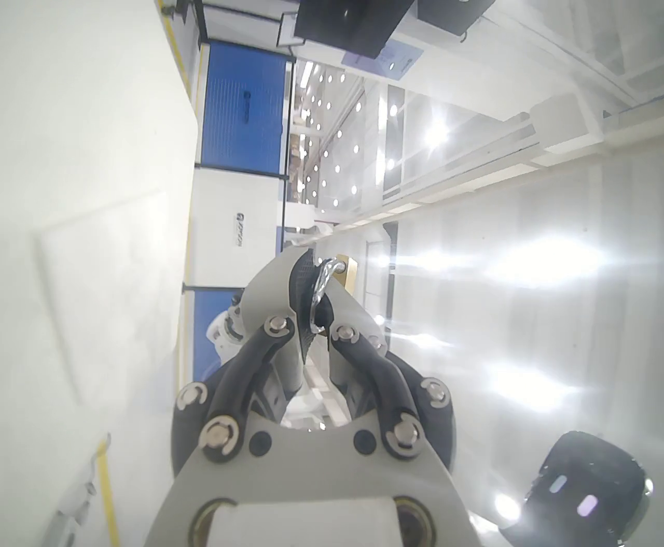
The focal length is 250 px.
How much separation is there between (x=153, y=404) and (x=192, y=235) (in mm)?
1843

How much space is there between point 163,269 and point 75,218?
27.9 centimetres

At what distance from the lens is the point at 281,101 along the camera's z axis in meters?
2.993

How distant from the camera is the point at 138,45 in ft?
0.959

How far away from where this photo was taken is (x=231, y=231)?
3.048 metres

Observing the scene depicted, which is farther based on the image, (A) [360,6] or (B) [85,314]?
(A) [360,6]

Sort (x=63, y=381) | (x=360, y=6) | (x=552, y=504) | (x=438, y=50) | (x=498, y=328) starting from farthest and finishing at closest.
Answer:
(x=498, y=328) > (x=438, y=50) > (x=360, y=6) > (x=552, y=504) > (x=63, y=381)

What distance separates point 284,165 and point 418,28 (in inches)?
86.53

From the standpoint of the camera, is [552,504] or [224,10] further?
[224,10]

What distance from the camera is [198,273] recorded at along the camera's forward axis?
3.024 m

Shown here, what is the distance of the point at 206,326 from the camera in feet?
10.244

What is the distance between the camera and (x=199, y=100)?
9.149ft

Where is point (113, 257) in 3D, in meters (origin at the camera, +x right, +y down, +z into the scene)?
(-0.264, -0.021, 0.303)

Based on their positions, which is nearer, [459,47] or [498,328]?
[459,47]

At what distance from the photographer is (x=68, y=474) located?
0.232 m

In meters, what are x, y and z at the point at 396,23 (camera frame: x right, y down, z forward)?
(0.608, -2.067, 1.903)

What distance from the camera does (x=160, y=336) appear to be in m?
0.519

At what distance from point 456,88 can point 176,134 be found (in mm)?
4481

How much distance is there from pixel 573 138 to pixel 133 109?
576.3 cm

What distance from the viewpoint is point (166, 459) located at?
2.586 meters

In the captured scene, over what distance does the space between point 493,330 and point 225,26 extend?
21.266 ft

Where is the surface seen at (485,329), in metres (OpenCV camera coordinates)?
(3.356, 1.135, 4.986)

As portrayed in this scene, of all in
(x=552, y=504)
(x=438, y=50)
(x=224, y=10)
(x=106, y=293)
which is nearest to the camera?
(x=106, y=293)
